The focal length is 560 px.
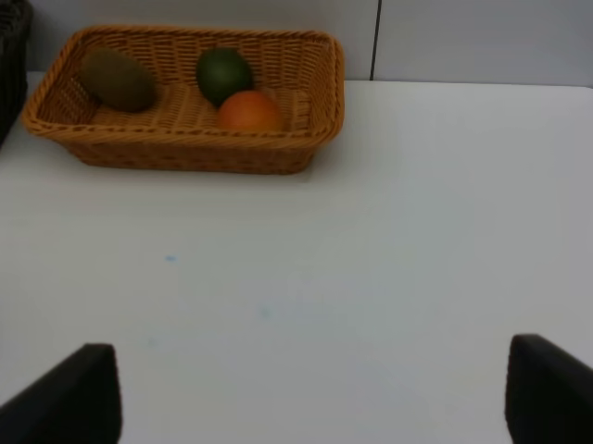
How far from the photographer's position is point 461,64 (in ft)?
2.137

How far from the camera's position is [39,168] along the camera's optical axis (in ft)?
1.864

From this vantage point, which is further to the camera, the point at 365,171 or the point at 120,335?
the point at 365,171

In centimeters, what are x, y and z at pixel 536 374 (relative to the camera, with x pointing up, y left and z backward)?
(-2.6, -4.3, -10.1)

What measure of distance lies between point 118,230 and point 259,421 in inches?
8.86

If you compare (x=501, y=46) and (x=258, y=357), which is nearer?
(x=258, y=357)

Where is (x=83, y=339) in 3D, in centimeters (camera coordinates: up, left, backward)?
(-8.6, 16.1, -43.0)

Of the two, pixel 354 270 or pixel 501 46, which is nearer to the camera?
pixel 354 270

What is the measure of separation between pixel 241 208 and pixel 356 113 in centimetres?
19.4

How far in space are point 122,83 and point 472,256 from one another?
1.258ft

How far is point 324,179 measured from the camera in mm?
555

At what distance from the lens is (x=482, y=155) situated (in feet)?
1.894

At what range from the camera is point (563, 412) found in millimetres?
92

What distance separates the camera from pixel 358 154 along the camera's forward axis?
22.88 inches

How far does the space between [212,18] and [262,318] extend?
363 millimetres

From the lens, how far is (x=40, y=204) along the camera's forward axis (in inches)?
20.96

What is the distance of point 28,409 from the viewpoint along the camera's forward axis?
0.086 m

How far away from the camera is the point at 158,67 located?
2.098 feet

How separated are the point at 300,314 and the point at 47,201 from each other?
0.896ft

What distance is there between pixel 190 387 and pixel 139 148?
0.232 metres

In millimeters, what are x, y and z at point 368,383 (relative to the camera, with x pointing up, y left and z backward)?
(-113, -52, -403)
